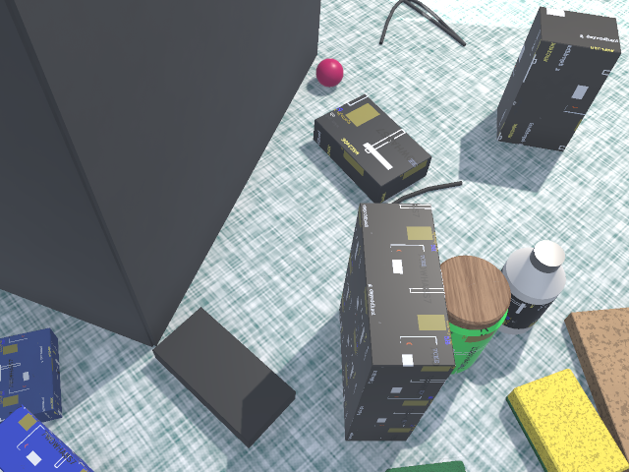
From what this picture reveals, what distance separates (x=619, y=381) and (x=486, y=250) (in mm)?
203

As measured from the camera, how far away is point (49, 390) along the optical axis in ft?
1.950

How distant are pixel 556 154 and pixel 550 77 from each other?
133 millimetres

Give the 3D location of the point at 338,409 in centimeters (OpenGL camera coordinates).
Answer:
(2.5, -17.8, -62.8)

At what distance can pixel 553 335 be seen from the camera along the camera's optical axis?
687 millimetres

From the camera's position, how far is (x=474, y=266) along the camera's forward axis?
1.920 ft

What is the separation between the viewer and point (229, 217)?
2.465ft

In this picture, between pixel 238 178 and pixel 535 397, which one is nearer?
pixel 535 397

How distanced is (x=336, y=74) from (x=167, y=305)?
41.0cm

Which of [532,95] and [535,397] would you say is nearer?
[535,397]

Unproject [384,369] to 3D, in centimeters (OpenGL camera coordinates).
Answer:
(5.1, -9.7, -44.8)

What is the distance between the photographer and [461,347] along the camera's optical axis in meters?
0.590

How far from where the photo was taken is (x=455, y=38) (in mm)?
953

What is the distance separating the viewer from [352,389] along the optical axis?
557 millimetres

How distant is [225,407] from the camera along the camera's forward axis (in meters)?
0.600

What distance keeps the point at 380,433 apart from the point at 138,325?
0.860 ft

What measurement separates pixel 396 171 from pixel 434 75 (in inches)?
9.32

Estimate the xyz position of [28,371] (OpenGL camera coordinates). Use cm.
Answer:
(-28.3, -13.3, -60.4)

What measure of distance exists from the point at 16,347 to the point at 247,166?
0.328 metres

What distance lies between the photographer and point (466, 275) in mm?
579
